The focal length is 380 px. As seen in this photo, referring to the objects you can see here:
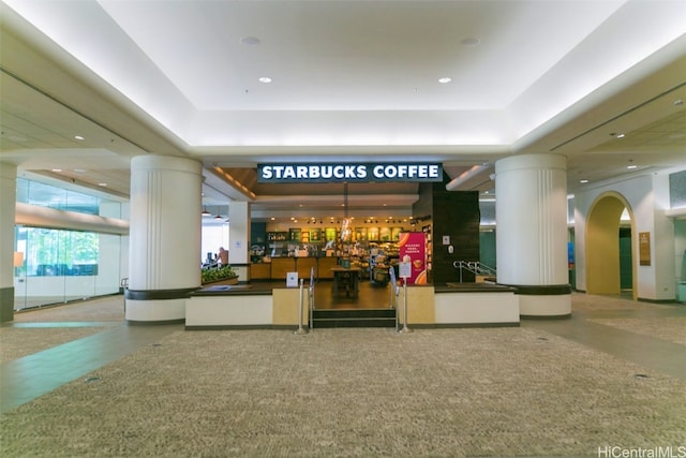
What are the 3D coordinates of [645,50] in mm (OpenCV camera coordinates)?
(3601, -2116, 4465)

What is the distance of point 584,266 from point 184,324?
12958 mm

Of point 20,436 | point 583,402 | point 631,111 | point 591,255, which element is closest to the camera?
point 20,436

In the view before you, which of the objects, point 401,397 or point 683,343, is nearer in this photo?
point 401,397

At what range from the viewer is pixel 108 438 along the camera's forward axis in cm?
312

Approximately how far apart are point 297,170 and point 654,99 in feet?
19.1

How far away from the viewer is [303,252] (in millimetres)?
15852

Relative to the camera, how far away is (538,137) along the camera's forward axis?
22.7 feet

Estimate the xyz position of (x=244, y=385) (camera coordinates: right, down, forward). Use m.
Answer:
(-1.12, 1.79, 4.30)

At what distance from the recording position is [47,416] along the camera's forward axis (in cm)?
353

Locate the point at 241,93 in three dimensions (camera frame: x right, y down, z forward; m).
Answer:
(-1.91, -2.55, 7.09)

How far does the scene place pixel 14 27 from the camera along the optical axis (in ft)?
11.3

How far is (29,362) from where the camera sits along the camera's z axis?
5.36m

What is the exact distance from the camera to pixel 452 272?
13.4 m

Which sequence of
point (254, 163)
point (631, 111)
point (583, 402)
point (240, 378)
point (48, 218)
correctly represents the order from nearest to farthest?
1. point (583, 402)
2. point (240, 378)
3. point (631, 111)
4. point (254, 163)
5. point (48, 218)

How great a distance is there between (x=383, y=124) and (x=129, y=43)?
4.59 m

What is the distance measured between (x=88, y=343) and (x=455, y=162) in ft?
25.8

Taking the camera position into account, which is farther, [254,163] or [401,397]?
[254,163]

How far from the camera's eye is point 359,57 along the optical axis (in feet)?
19.1

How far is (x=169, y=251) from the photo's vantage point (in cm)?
780

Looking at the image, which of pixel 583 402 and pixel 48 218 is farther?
pixel 48 218

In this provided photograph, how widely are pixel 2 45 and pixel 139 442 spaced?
3.91 metres

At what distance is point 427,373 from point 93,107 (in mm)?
5768
